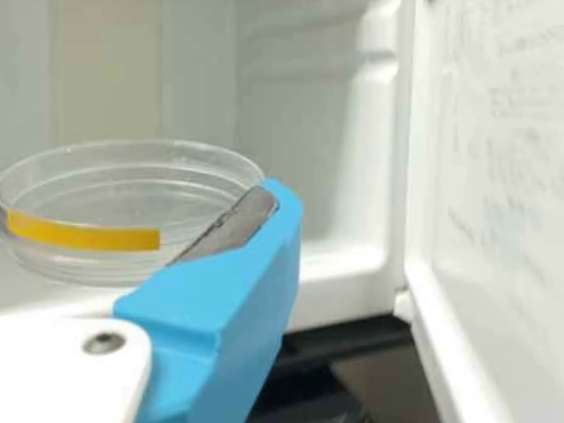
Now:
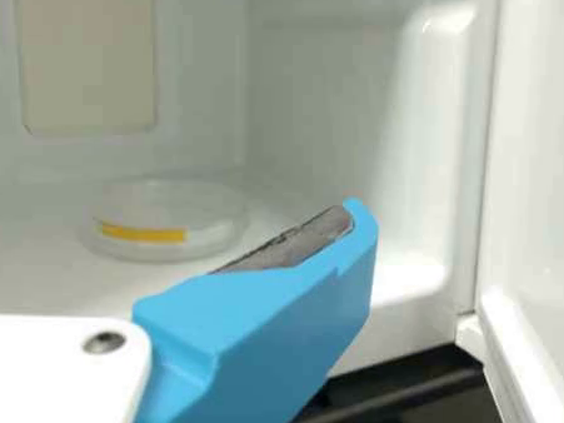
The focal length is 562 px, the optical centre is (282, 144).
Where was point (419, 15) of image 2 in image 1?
[362, 70]
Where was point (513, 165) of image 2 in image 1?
[427, 174]
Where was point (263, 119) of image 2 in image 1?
[248, 155]
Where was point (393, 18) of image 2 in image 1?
[345, 72]
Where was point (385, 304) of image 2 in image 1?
[339, 277]
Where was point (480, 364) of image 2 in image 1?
[409, 325]
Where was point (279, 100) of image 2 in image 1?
[262, 138]
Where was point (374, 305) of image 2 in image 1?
[330, 278]
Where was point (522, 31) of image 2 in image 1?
[428, 80]
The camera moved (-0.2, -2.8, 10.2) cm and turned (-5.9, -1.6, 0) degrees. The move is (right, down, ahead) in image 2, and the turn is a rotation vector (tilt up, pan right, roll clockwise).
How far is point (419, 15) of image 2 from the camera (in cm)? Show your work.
In image 1: (362, 70)
Lens distortion: small
Corrected for the turn = (362, 70) rotated by (5.9, 1.6, 0) degrees = (380, 10)
Shift in x = 380 - 419 = -39 px
Pixels from centre = 380 - 282 = 98 px
Depth = (focal length * move right - pixels from centre * move ahead) / shift = (562 * (-0.2) - 98 * 10.2) / (-39) = (-112.4 - 999.6) / (-39) = -1112 / (-39) = 28.5 cm
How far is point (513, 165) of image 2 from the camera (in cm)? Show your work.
In image 1: (427, 174)
Lens distortion: small
Corrected for the turn = (427, 174) rotated by (5.9, 1.6, 0) degrees = (444, 116)
Shift in x = 444 - 513 = -69 px
Pixels from centre = 444 - 282 = 162 px
Depth = (focal length * move right - pixels from centre * move ahead) / shift = (562 * (-0.2) - 162 * 10.2) / (-69) = (-112.4 - 1652.4) / (-69) = -1764.8 / (-69) = 25.6 cm
